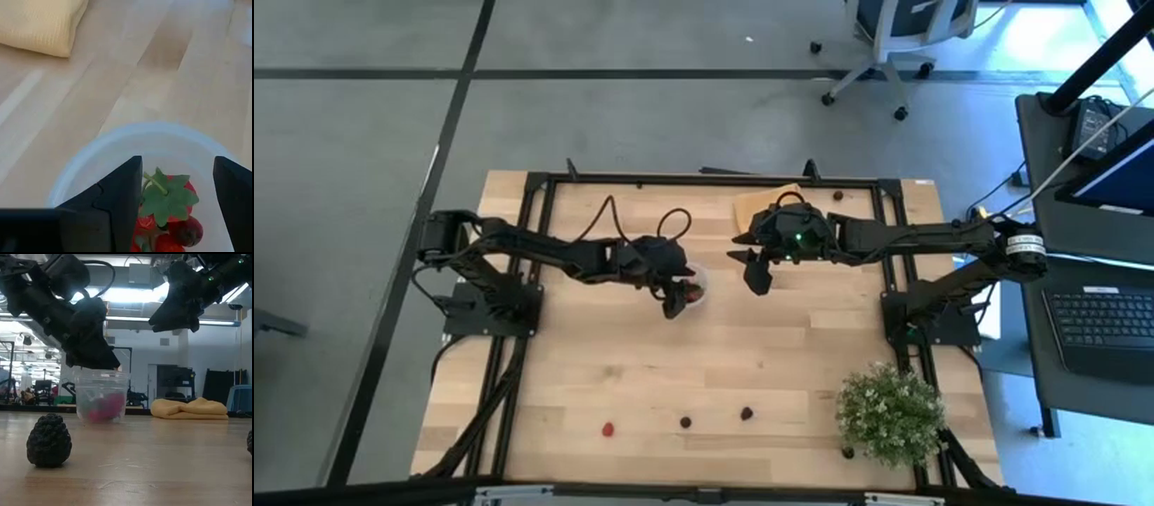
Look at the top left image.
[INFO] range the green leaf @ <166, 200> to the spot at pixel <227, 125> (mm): 144
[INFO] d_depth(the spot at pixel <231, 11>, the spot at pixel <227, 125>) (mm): 121
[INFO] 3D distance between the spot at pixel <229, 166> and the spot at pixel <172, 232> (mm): 71
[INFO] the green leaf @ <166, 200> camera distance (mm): 130
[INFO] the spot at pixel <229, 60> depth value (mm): 292
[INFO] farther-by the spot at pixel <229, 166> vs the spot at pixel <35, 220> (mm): 50
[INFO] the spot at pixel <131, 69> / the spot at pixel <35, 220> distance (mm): 244
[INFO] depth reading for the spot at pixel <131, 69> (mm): 266
